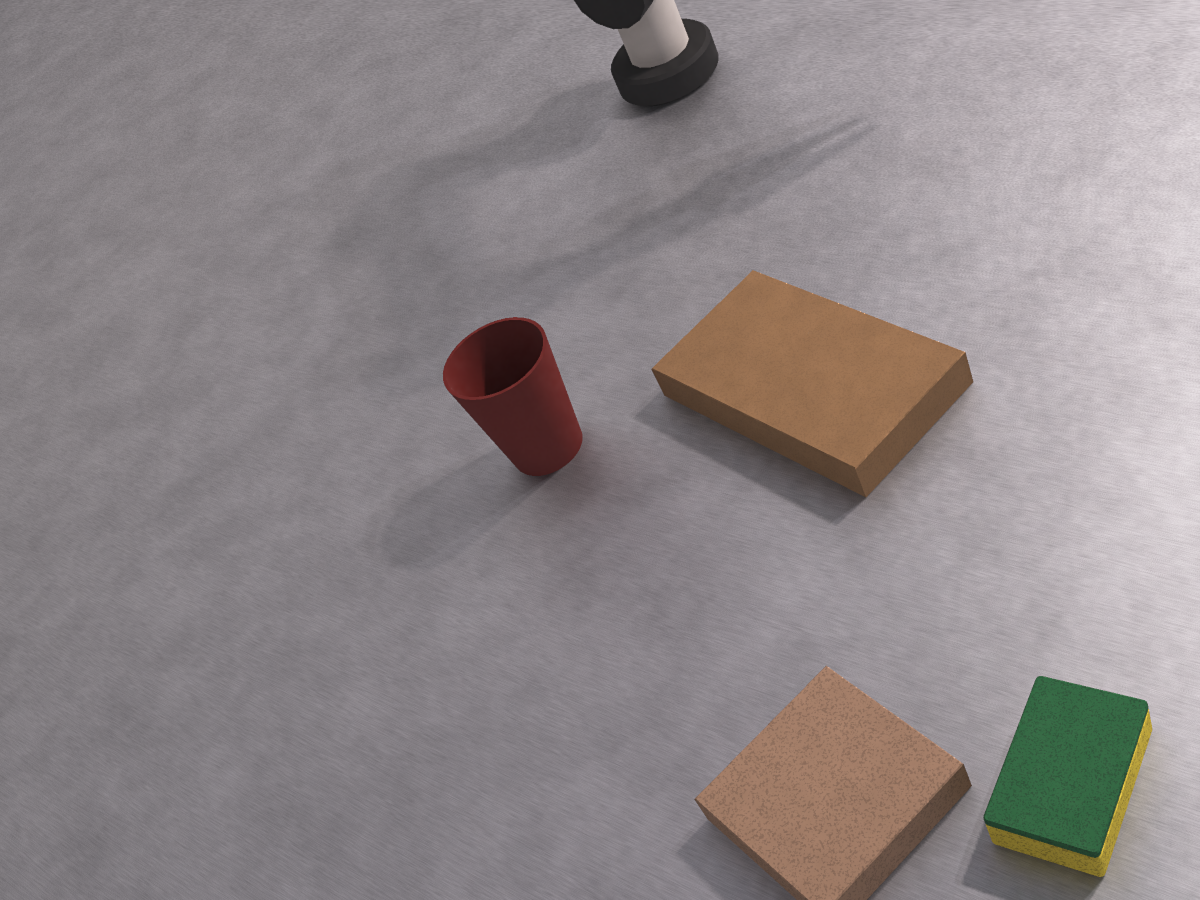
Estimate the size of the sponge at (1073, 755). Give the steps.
Real span: about 10.5 cm
Edges: (1040, 858), (1095, 688)
Apparent span = sqrt((1095 - 1040)^2 + (858 - 688)^2) = 179 px
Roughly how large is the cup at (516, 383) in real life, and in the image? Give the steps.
Real span: about 13.1 cm
Edges: (471, 333), (577, 451)
Apparent span = sqrt((577 - 471)^2 + (451 - 333)^2) = 159 px
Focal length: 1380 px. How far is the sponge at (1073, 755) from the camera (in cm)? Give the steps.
Depth = focal length * real span / apparent span = 1380 * 10.5 / 179 = 80.9 cm
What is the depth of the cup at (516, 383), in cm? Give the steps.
Depth = focal length * real span / apparent span = 1380 * 13.1 / 159 = 113.7 cm
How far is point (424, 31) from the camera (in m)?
1.80
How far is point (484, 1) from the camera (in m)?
1.79
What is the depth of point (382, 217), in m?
1.53
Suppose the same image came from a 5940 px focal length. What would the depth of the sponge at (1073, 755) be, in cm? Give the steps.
Depth = focal length * real span / apparent span = 5940 * 10.5 / 179 = 348.4 cm
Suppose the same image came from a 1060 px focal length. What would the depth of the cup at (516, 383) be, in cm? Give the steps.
Depth = focal length * real span / apparent span = 1060 * 13.1 / 159 = 87.3 cm
